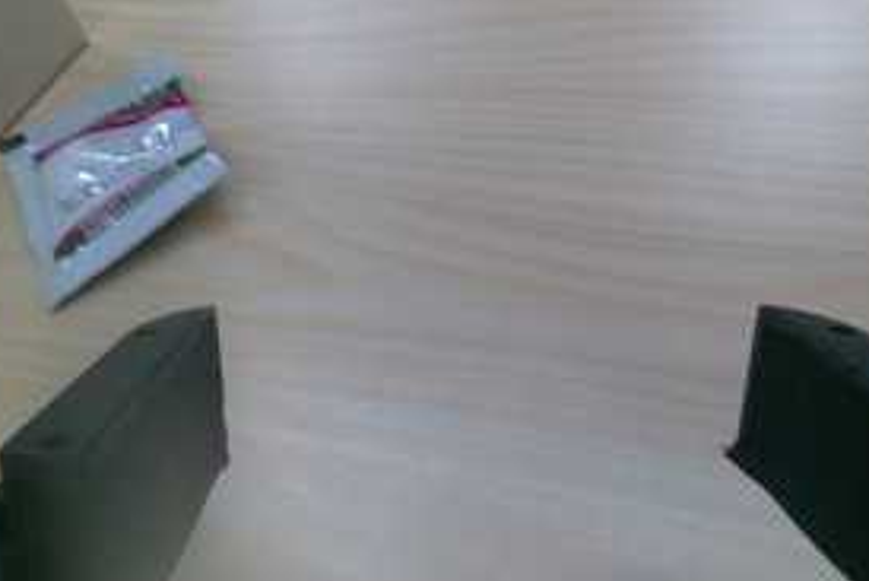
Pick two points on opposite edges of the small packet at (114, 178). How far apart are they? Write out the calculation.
Physical span ≈ 6.8 cm
Edge pixels: (25, 227), (201, 132)
Apparent span = √((201 - 25)² + (227 - 132)²) = 200 px
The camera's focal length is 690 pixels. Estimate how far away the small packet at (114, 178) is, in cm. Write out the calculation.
Depth = focal length · physical span / apparent span = 690 · 6.8 / 200 = 23.5 cm
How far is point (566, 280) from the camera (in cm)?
19.2
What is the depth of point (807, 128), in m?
0.21
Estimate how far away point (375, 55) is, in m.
0.26
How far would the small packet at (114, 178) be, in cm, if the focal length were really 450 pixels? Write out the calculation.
Depth = focal length · physical span / apparent span = 450 · 6.8 / 200 = 15.3 cm
